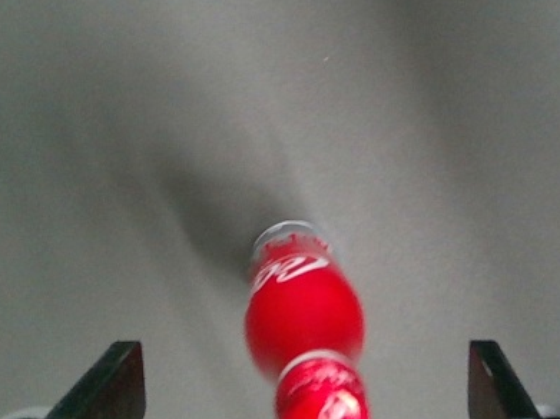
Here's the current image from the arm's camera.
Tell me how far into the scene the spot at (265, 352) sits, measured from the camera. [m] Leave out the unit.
0.205

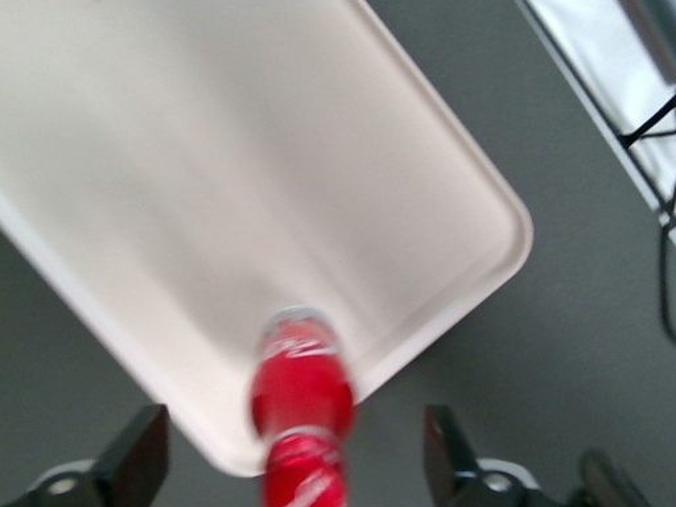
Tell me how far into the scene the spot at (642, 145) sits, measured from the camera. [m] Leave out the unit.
0.355

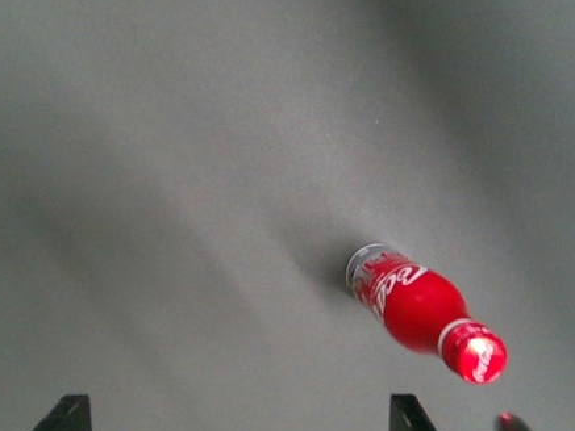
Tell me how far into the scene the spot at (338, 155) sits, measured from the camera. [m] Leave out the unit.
0.404

